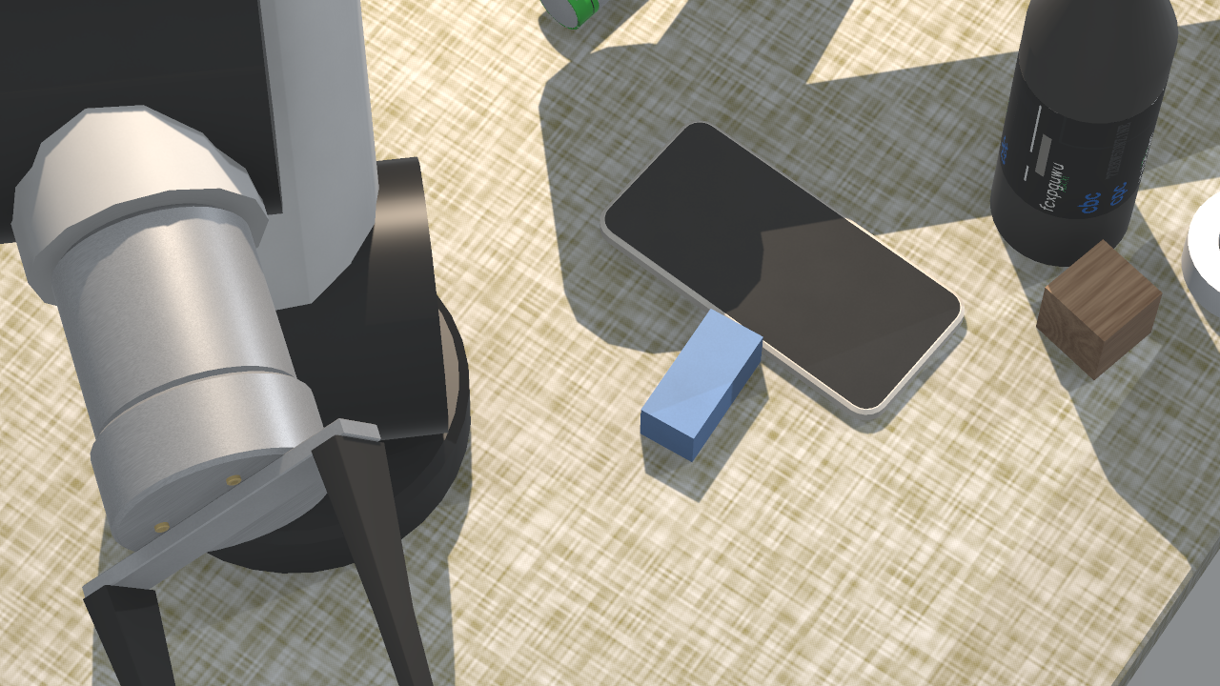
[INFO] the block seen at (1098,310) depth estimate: 1.52 metres
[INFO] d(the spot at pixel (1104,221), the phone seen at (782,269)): 0.13 metres
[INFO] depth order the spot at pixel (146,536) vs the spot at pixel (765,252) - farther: the spot at pixel (765,252)
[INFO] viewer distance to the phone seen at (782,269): 1.56 metres
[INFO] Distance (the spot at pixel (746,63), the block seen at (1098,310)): 0.20 metres
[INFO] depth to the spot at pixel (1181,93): 1.61 metres
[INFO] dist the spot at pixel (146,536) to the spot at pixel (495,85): 0.44 metres
